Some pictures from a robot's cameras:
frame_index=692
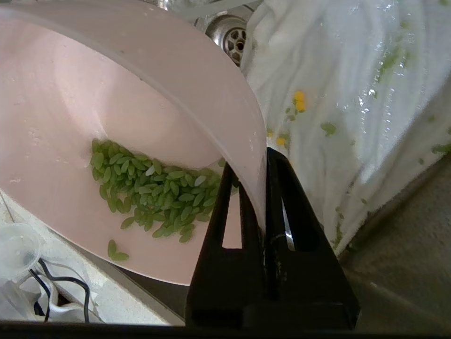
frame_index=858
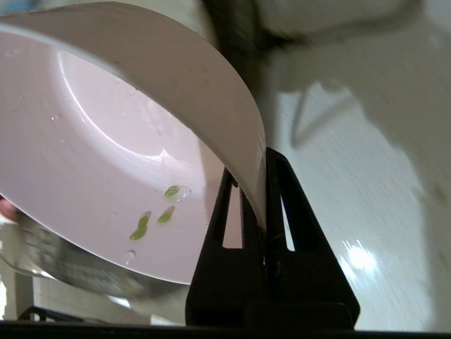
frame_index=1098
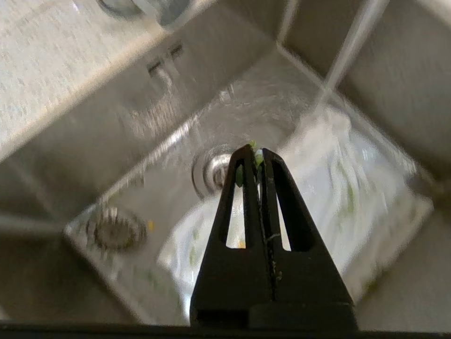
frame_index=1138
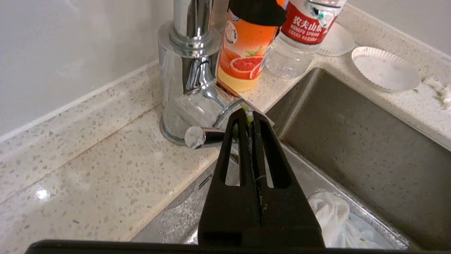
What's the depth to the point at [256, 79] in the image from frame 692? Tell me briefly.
Its depth is about 36.5 centimeters.

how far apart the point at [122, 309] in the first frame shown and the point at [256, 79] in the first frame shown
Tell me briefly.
Straight line: 35.7 centimeters.

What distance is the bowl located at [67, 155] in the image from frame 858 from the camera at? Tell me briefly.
About 16.8 centimeters.

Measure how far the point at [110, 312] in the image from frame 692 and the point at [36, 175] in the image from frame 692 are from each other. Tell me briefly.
I get 37.8 centimeters.

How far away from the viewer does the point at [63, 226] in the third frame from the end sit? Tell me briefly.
I'd estimate 16.8 centimeters.

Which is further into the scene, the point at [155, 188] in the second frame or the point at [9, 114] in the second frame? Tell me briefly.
The point at [155, 188] in the second frame, I'd say.

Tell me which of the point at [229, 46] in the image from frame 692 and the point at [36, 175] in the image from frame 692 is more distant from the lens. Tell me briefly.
Probably the point at [229, 46] in the image from frame 692.

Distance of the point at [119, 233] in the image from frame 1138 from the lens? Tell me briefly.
Approximately 18.6 centimeters.

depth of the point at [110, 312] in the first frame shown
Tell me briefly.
About 45.8 centimeters.

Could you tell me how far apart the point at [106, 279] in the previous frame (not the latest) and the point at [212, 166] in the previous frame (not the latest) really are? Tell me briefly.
~22.6 centimeters

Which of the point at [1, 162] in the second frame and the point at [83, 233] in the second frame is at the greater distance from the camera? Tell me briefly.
That would be the point at [83, 233] in the second frame.

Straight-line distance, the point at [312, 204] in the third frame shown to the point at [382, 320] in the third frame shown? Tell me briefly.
Around 18.1 centimeters, point to point.

